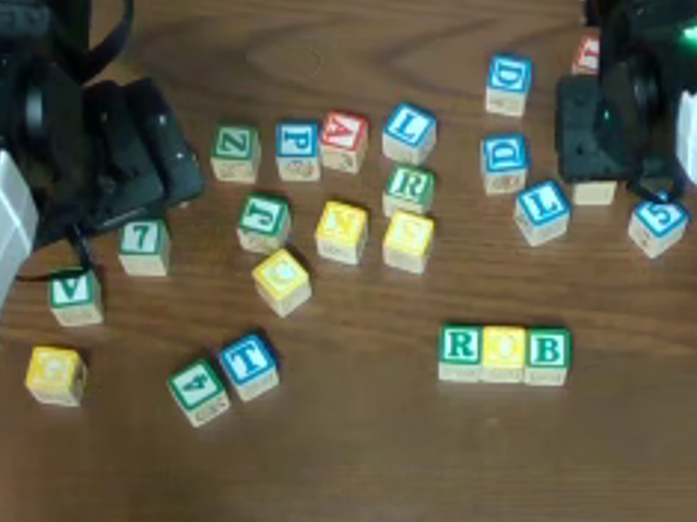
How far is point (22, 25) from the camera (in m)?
0.566
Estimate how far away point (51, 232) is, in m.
0.691
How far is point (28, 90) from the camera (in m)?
0.518
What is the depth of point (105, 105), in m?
0.693
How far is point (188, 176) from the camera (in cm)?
71.8
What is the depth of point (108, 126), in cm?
69.3
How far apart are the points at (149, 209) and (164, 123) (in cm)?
5.0
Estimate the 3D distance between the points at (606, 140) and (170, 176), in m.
0.296
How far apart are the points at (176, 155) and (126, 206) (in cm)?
4.3
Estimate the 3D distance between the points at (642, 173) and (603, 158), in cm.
2.7
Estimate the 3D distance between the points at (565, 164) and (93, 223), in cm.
33.1
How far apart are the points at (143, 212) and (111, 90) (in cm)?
6.3
